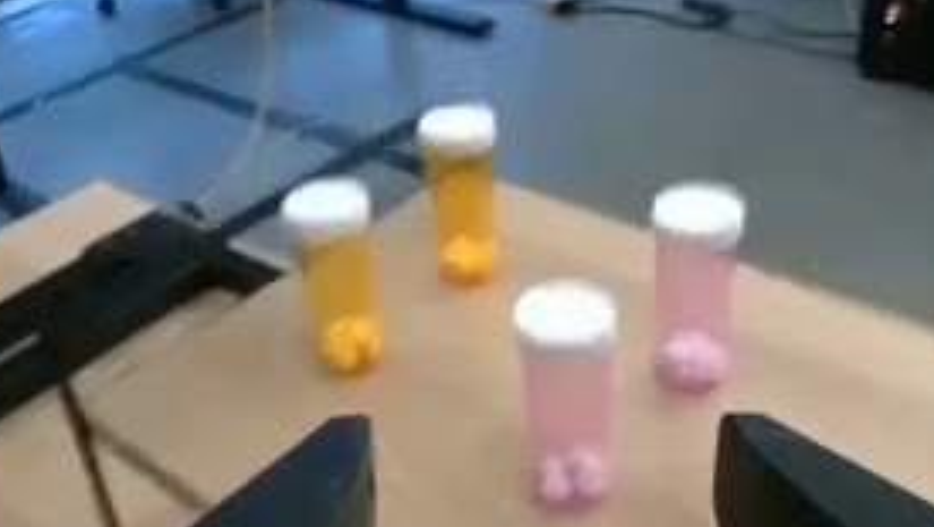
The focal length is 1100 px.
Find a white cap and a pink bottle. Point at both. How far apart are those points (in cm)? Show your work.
White cap: pixel (562, 307), depth ~ 28.4 cm
Pink bottle: pixel (697, 215), depth ~ 31.4 cm
Difference in the image plane ~ 4.9 cm
Depth difference = 31.4 - 28.4 = 3.0 cm
Distance = sqrt(difference in the image plane**2 + depth difference**2) = sqrt(4.9**2 + 3.0**2) = 5.7 cm
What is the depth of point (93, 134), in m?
2.76
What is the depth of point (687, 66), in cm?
287.8
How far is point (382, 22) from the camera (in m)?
3.27
